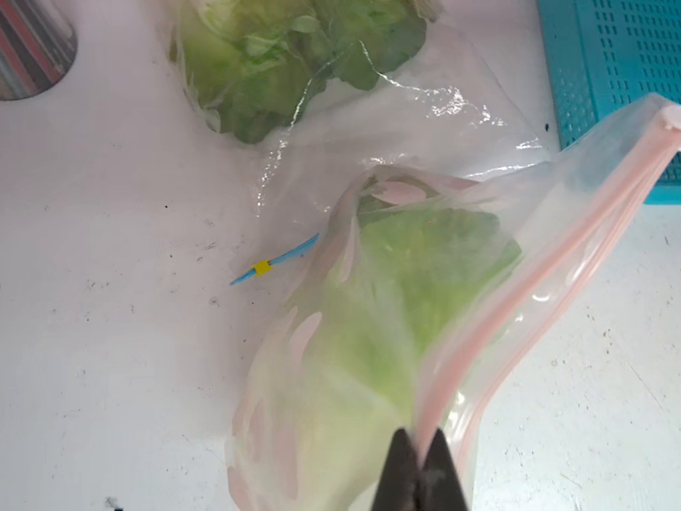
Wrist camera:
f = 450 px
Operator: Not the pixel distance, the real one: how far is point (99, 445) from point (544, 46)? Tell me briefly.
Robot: About 47.8 cm, straight-line.
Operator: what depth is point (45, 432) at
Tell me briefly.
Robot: Looks like 33.2 cm.
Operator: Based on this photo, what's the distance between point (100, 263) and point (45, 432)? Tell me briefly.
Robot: Somewhere around 10.3 cm.
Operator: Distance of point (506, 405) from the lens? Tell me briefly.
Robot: About 35.2 cm.
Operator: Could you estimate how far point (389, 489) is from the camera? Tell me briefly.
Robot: Approximately 8.0 cm.
